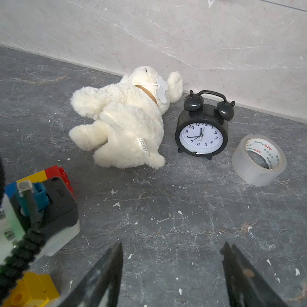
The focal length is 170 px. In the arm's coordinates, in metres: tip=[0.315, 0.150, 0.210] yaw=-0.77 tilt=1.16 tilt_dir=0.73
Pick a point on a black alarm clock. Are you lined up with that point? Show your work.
Black alarm clock: pixel (201, 130)
Going straight down, the gripper lands at: (156, 285)
Offset right in the picture ~ 0.060 m
Offset up in the picture ~ 0.208 m
Picture right, in the arm's axes = (cos(yaw), sin(yaw)) = (cos(-0.77), sin(-0.77)) = (0.718, -0.696)
Picture up, in the arm's axes = (-sin(yaw), cos(yaw)) = (0.696, 0.718)
Move = offset right * picture right + offset up * picture up = 0.060 * (0.718, -0.696) + 0.208 * (0.696, 0.718) = (0.188, 0.108) m
New position = tip + move = (0.315, 0.150) + (0.188, 0.108) = (0.503, 0.258) m
Distance to move = sqrt(0.188**2 + 0.108**2) = 0.217 m
Lined up (within 0.02 m)? 0.217 >= 0.02, so no
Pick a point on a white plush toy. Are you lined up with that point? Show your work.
White plush toy: pixel (125, 124)
Going straight down, the gripper lands at: (156, 285)
Offset right in the picture ~ -0.065 m
Offset up in the picture ~ 0.168 m
Picture right, in the arm's axes = (cos(yaw), sin(yaw)) = (cos(-0.77), sin(-0.77)) = (0.718, -0.696)
Picture up, in the arm's axes = (-sin(yaw), cos(yaw)) = (0.696, 0.718)
Move = offset right * picture right + offset up * picture up = -0.065 * (0.718, -0.696) + 0.168 * (0.696, 0.718) = (0.070, 0.166) m
New position = tip + move = (0.315, 0.150) + (0.070, 0.166) = (0.385, 0.316) m
Distance to move = sqrt(0.070**2 + 0.166**2) = 0.180 m
Lined up (within 0.02 m)? 0.180 >= 0.02, so no
